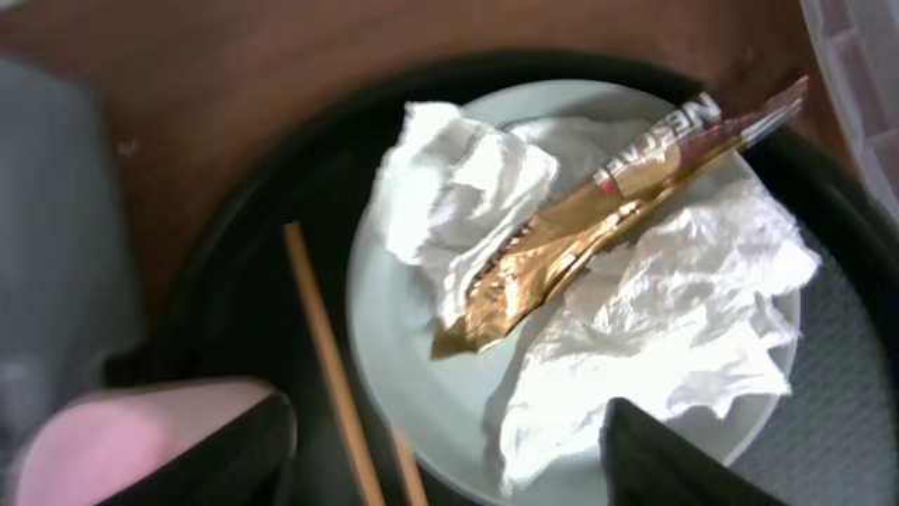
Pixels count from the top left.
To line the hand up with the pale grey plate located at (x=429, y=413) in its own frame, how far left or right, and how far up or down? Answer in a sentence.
To center the pale grey plate located at (x=429, y=413) on the tool axis, the gripper moves 0.008 metres to the left and 0.090 metres down.
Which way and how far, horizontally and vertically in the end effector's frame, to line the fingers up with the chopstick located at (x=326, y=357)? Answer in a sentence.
The sideways and vertical offset from the gripper's axis to the chopstick located at (x=326, y=357) is 0.063 metres to the left and 0.078 metres down.
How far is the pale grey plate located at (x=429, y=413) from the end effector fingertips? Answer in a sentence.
The distance separating the pale grey plate located at (x=429, y=413) from the fingertips is 0.131 metres.
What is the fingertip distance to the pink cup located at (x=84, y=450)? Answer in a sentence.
The Euclidean distance from the gripper fingertips to the pink cup located at (x=84, y=450) is 0.165 metres.
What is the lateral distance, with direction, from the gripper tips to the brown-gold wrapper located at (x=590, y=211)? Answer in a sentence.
To line the gripper up with the brown-gold wrapper located at (x=590, y=211), it needs to move 0.059 metres to the right.
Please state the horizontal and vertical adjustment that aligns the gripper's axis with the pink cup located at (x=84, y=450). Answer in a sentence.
The sideways and vertical offset from the gripper's axis to the pink cup located at (x=84, y=450) is 0.139 metres to the left and 0.071 metres down.
